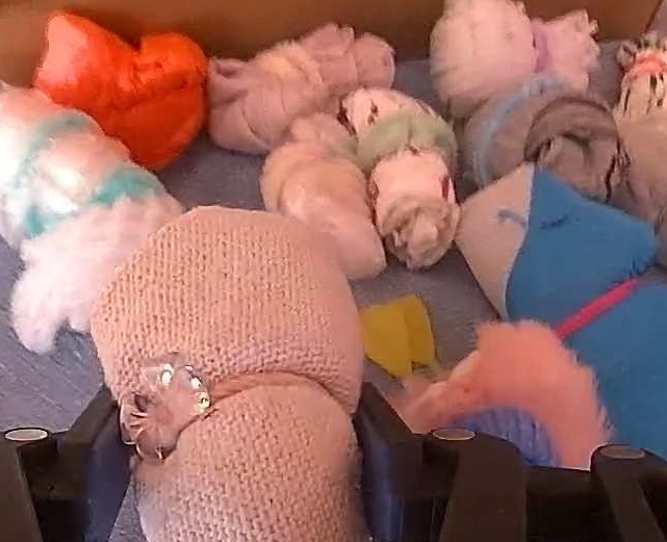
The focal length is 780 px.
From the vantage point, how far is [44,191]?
194 millimetres

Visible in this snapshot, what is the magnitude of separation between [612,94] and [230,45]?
171mm

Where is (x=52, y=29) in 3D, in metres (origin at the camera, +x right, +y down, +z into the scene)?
(-0.084, -0.072, 0.215)

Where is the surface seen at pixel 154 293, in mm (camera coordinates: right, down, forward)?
(-30, 4, 128)

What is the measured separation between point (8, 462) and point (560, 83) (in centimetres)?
22.5

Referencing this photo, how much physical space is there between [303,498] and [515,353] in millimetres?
74

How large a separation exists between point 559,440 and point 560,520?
0.07 meters

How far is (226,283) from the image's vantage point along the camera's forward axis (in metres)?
0.13

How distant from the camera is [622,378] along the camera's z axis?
7.22 inches

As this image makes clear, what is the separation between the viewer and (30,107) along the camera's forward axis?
0.678 feet

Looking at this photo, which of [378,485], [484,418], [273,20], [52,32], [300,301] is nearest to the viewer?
[378,485]

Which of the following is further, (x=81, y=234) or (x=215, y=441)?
(x=81, y=234)

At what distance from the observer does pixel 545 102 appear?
0.23 metres

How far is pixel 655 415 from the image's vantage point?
0.18 m

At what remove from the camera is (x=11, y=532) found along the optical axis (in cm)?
7.4

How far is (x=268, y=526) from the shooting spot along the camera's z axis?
0.352 feet

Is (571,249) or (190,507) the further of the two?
(571,249)

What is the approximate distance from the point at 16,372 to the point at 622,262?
168mm

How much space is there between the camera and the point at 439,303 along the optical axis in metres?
0.25

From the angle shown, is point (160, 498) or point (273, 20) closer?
point (160, 498)

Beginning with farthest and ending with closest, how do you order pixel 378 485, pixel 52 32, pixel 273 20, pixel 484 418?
pixel 273 20, pixel 52 32, pixel 484 418, pixel 378 485

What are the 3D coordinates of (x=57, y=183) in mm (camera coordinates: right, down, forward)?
(-72, -22, 195)
